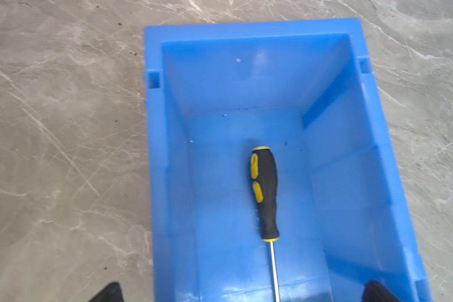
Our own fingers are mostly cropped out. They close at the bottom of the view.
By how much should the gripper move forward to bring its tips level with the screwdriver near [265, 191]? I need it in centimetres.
13.1
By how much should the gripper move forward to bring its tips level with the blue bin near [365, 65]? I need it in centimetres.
11.8
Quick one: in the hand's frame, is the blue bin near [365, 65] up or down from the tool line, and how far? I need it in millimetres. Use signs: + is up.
63
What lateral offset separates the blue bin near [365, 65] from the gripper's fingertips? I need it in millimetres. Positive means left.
-85
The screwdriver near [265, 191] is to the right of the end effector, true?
Yes
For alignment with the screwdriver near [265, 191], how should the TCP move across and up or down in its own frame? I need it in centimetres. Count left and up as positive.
[-1.9, -4.3]
